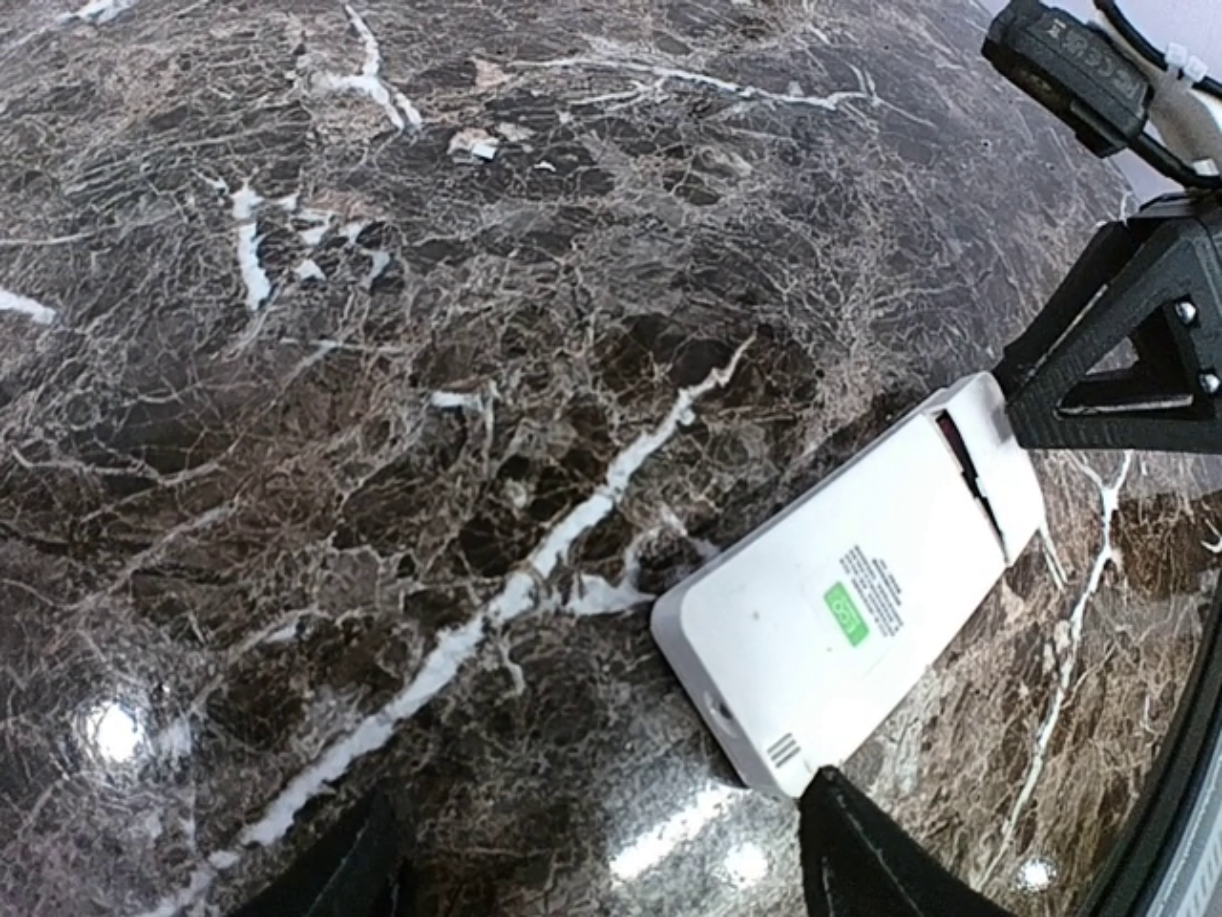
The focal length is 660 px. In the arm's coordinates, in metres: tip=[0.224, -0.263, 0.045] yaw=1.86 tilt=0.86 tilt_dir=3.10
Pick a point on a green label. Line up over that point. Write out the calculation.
Green label: at (837, 597)
Spot straight below the gripper: (549, 785)
Gap right in the picture ≈ 0.063 m
Gap up in the picture ≈ 0.039 m
Picture right, in the arm's axes = (cos(yaw), sin(yaw)) = (cos(1.86), sin(1.86)) = (-0.285, 0.958)
Picture up, in the arm's axes = (-sin(yaw), cos(yaw)) = (-0.958, -0.285)
Move = gap right × picture right + gap up × picture up = 0.063 × (-0.285, 0.958) + 0.039 × (-0.958, -0.285) = (-0.055, 0.049) m
Target = tip + move = (0.224, -0.263) + (-0.055, 0.049) = (0.169, -0.214) m
Distance to move = √((-0.055)² + 0.049²) = 0.074 m
Lined up before moving (within 0.02 m)? 0.074 ≥ 0.02, so no
